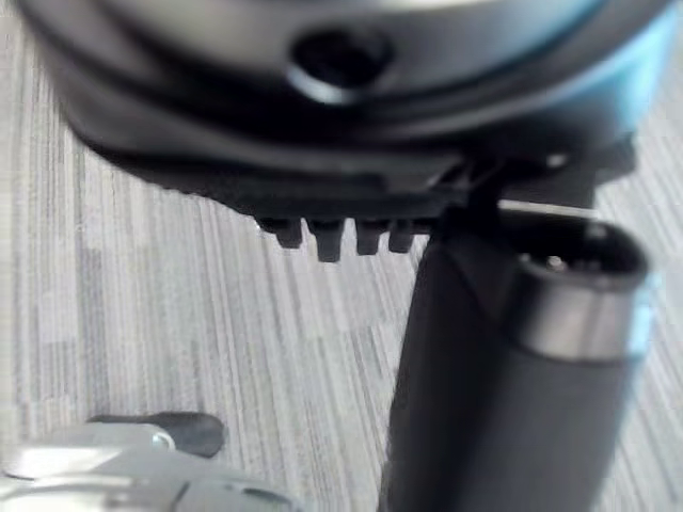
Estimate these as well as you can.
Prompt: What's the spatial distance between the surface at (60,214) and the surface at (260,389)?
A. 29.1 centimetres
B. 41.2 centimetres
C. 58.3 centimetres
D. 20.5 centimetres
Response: B

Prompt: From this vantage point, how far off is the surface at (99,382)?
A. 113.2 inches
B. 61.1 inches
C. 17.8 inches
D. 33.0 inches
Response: C

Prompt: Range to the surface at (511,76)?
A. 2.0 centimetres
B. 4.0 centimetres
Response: B

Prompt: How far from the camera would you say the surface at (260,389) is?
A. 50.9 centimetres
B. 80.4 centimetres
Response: A

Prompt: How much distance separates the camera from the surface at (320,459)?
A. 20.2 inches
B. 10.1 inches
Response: A

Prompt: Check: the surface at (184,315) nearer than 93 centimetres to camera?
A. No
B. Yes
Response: B

